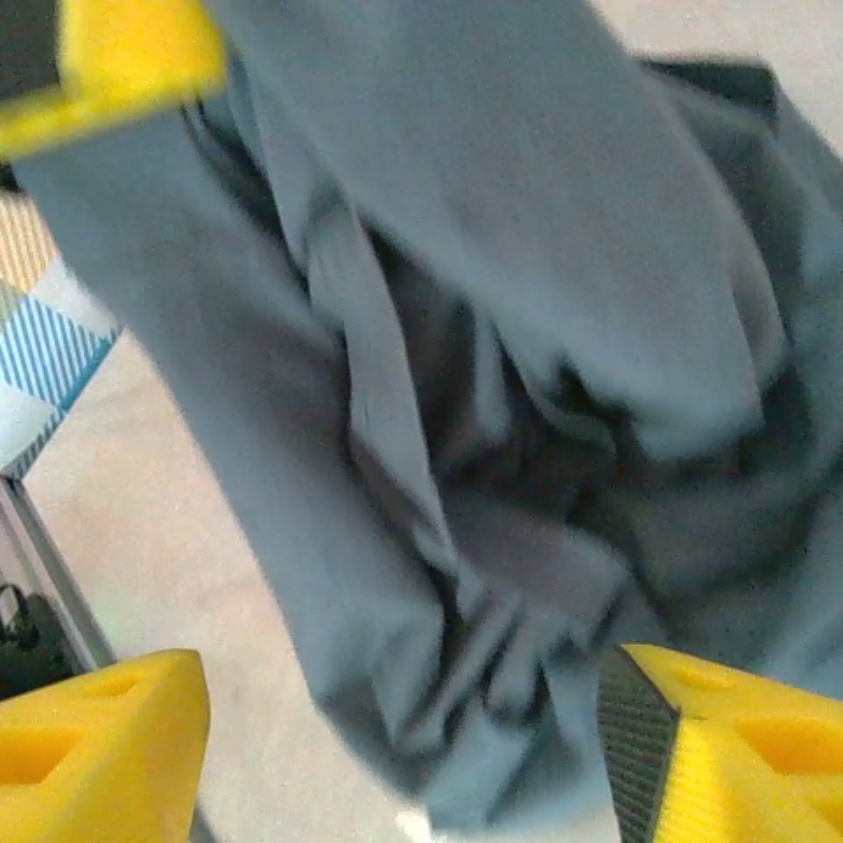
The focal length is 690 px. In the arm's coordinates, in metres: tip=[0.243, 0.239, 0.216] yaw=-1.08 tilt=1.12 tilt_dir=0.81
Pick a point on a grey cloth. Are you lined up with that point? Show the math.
Grey cloth: at (461, 381)
Going straight down, the gripper lands at: (723, 792)
Offset right in the image ≈ -0.039 m
Offset up in the image ≈ 0.130 m
Image right, in the arm's axes = (cos(yaw), sin(yaw)) = (cos(-1.08), sin(-1.08)) = (0.471, -0.882)
Image up, in the arm's axes = (-sin(yaw), cos(yaw)) = (0.882, 0.471)
Move = offset right * image right + offset up * image up = -0.039 * (0.471, -0.882) + 0.130 * (0.882, 0.471) = (0.096, 0.096) m
New position = tip + move = (0.243, 0.239) + (0.096, 0.096) = (0.339, 0.335) m
Length of the move = sqrt(0.096^2 + 0.096^2) = 0.136 m
Lined up (within 0.02 m)? 0.136 >= 0.02, so no
